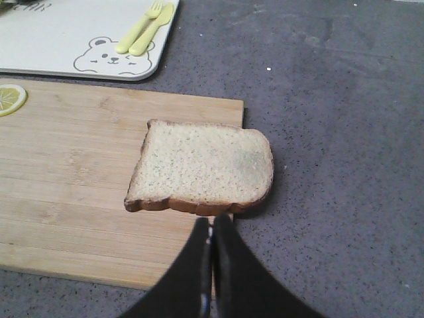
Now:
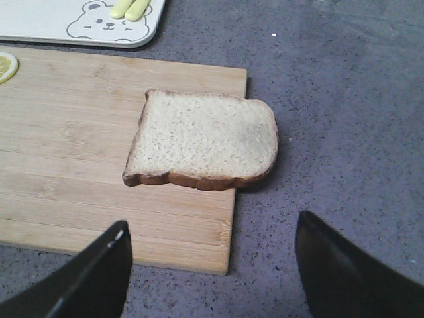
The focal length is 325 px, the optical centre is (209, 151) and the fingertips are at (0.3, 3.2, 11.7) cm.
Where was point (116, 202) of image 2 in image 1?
[117, 227]
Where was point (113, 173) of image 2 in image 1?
[115, 199]
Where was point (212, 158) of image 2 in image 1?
[210, 184]
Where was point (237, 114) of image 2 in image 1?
[234, 142]
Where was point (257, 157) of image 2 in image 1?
[253, 184]
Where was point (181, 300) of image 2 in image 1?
out of view
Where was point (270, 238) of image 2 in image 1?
[267, 262]
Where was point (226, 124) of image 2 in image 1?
[224, 152]
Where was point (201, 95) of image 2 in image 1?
[200, 125]
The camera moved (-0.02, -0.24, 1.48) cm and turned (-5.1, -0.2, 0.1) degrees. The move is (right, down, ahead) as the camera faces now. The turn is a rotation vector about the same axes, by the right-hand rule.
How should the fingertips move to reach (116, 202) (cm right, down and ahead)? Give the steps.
In image 1: (117, 227)
Lens distortion: small
With the camera's turn undone = (117, 227) rotated by (5.1, 0.2, -0.1) degrees = (120, 197)
Parallax in y = 197 - 202 = -5 px, too small to triangulate
Depth ~ 29.3 cm
Right of the camera = (x - centre x) * depth / focal length = (116 - 209) * 29.3 / 325 = -8.4 cm
Down from the camera = (y - centre y) * depth / focal length = (202 - 151) * 29.3 / 325 = 4.6 cm
Offset = (right, down, depth) - fingertips = (-8.4, 4.6, 29.3) - (0.3, 3.2, 11.7) = (-8.7, 1.4, 17.6) cm
Between the fingers? no
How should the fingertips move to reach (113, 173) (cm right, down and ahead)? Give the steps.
In image 1: (115, 199)
Lens distortion: small
With the camera's turn undone = (115, 199) rotated by (5.1, 0.2, -0.1) degrees = (117, 170)
Parallax in x = 117 - 113 = 4 px, too small to triangulate
Depth ~ 31.0 cm
Right of the camera = (x - centre x) * depth / focal length = (113 - 209) * 31.0 / 325 = -9.2 cm
Down from the camera = (y - centre y) * depth / focal length = (173 - 151) * 31.0 / 325 = 2.1 cm
Offset = (right, down, depth) - fingertips = (-9.2, 2.1, 31.0) - (0.3, 3.2, 11.7) = (-9.5, -1.1, 19.3) cm
Between the fingers? no
